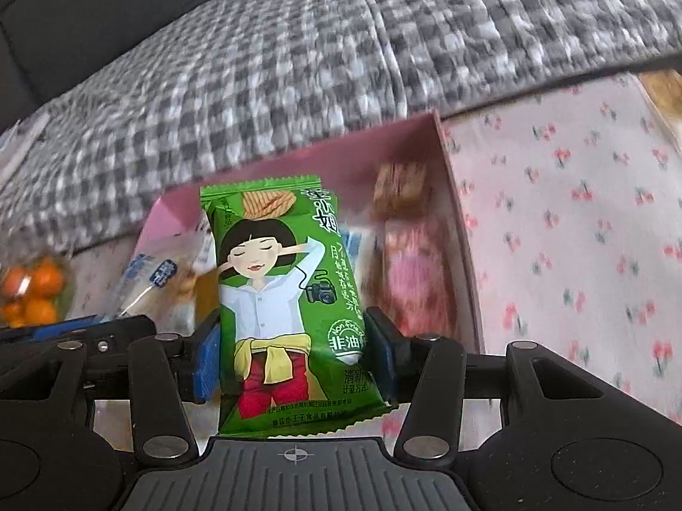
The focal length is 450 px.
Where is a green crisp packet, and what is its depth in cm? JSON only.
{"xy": [291, 318], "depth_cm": 11.9}
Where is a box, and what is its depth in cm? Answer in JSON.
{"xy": [347, 162], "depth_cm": 33.3}
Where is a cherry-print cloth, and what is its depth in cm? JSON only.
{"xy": [605, 254], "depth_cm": 21.4}
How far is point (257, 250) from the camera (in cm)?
13.6
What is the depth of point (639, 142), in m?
0.243
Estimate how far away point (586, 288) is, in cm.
20.8
